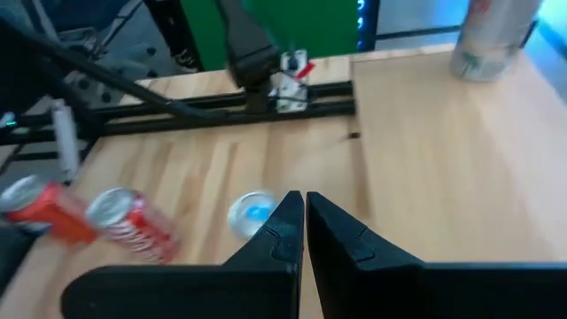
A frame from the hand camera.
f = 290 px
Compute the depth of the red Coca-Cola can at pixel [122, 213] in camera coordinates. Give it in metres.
approximately 0.323 metres
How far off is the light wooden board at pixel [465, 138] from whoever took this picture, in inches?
approximately 10.8 inches
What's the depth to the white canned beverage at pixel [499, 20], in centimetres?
approximately 26.4 centimetres
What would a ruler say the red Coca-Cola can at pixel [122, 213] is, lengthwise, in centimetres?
approximately 12.8 centimetres
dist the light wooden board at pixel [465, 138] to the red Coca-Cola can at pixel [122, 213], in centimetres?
approximately 36.7 centimetres
